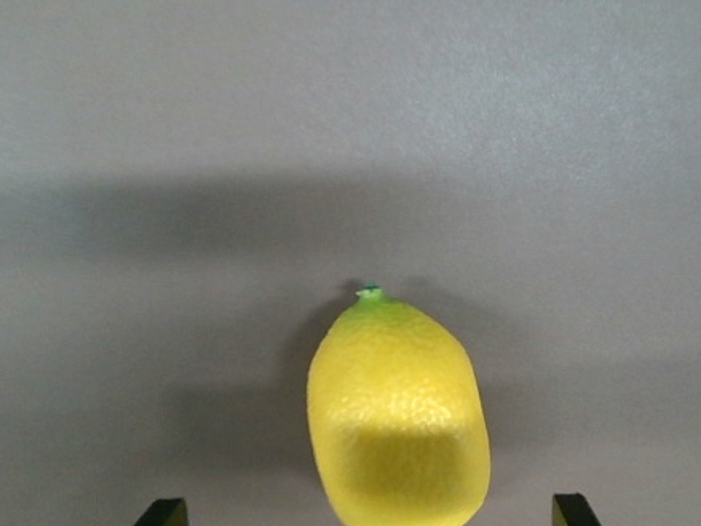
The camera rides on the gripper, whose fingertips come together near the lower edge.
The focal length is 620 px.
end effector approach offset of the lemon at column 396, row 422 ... 2.8 cm
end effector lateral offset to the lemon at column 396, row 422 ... Right by 0.6 cm
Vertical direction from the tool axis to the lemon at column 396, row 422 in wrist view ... Up
